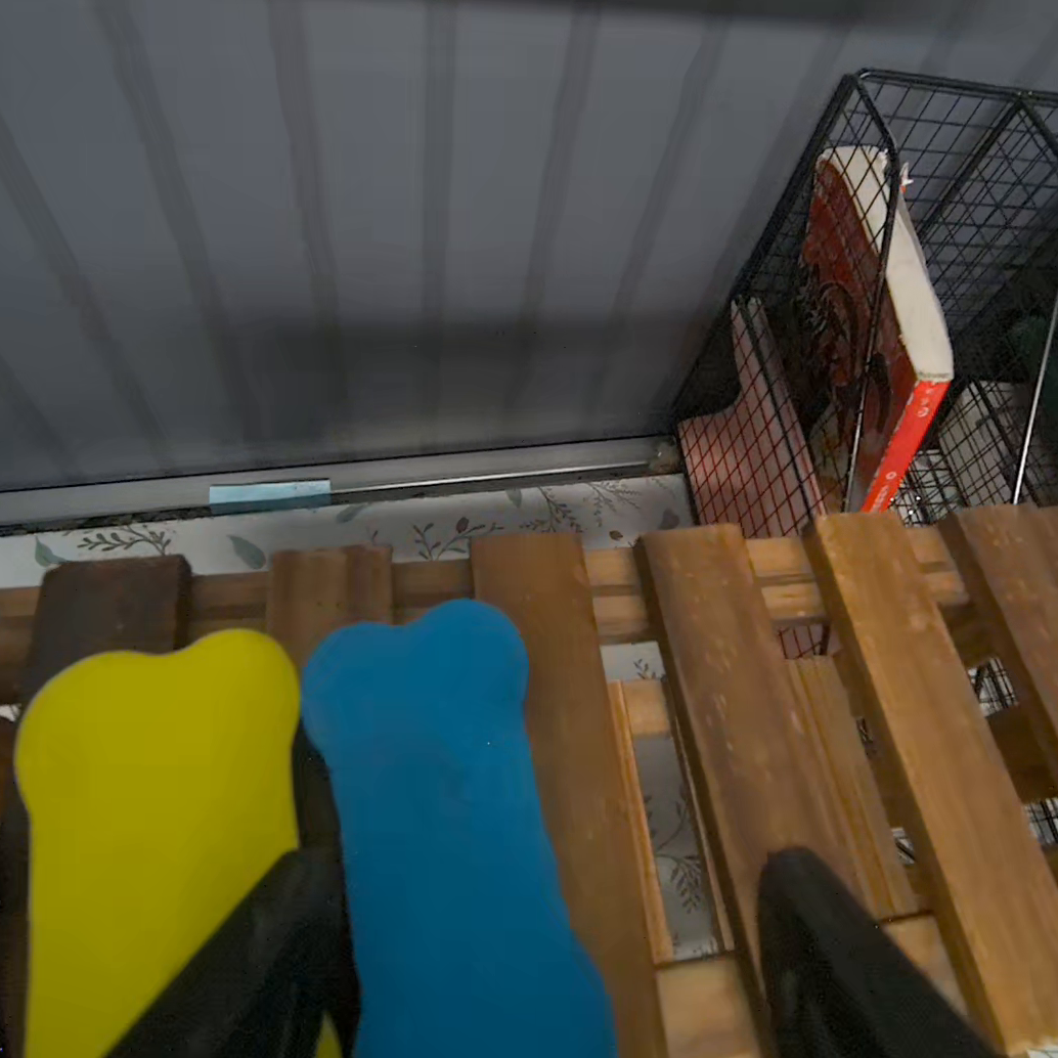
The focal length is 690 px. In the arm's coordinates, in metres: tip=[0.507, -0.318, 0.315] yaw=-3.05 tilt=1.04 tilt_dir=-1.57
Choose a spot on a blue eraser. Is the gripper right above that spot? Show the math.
Blue eraser: at (456, 817)
Where the gripper would land: (536, 883)
Error right in the picture: about -0.011 m
Error up in the picture: about 0.008 m
Picture right, in the arm's axes = (cos(yaw), sin(yaw)) = (cos(-3.05), sin(-3.05)) = (-0.996, -0.091)
Picture up, in the arm's axes = (-sin(yaw), cos(yaw)) = (0.091, -0.996)
Move = error right * picture right + error up * picture up = -0.011 * (-0.996, -0.091) + 0.008 * (0.091, -0.996) = (0.012, -0.007) m
Target = tip + move = (0.507, -0.318) + (0.012, -0.007) = (0.519, -0.325) m
Distance to move = sqrt(0.012^2 + (-0.007)^2) = 0.014 m
Lined up (within 0.02 m)? 0.014 < 0.02, so yes
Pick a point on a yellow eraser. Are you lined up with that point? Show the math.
Yellow eraser: at (152, 797)
Where the gripper would land: (536, 883)
Error right in the picture: about -0.055 m
Error up in the picture: about 0.011 m
Picture right, in the arm's axes = (cos(yaw), sin(yaw)) = (cos(-3.05), sin(-3.05)) = (-0.996, -0.091)
Picture up, in the arm's axes = (-sin(yaw), cos(yaw)) = (0.091, -0.996)
Move = error right * picture right + error up * picture up = -0.055 * (-0.996, -0.091) + 0.011 * (0.091, -0.996) = (0.056, -0.006) m
Target = tip + move = (0.507, -0.318) + (0.056, -0.006) = (0.563, -0.324) m
Distance to move = sqrt(0.056^2 + (-0.006)^2) = 0.056 m
Lined up (within 0.02 m)? 0.056 >= 0.02, so no
